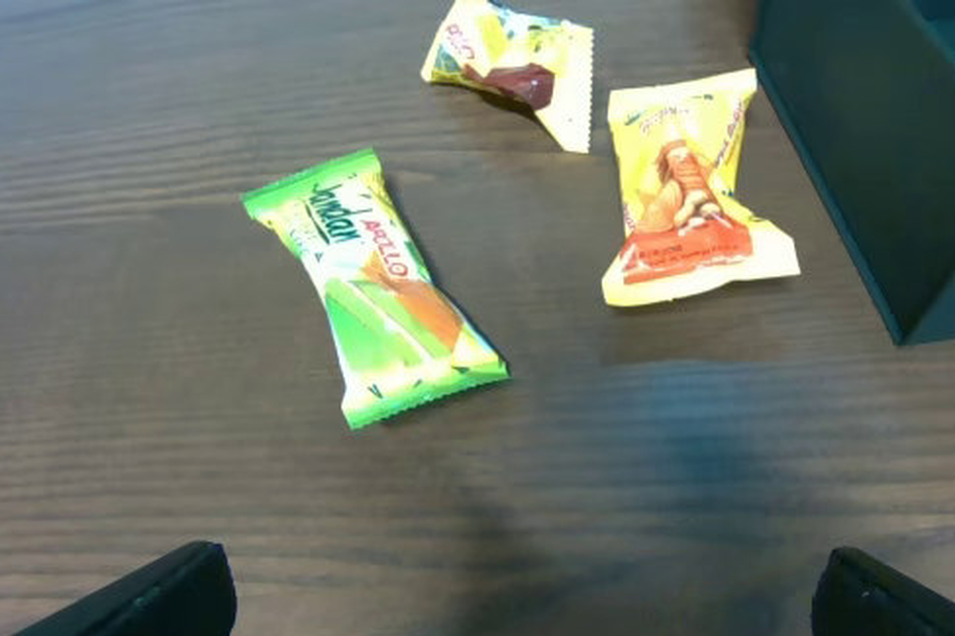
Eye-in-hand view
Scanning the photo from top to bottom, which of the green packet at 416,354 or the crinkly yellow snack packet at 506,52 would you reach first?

the crinkly yellow snack packet

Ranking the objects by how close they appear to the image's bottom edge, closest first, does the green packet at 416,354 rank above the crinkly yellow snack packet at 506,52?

yes

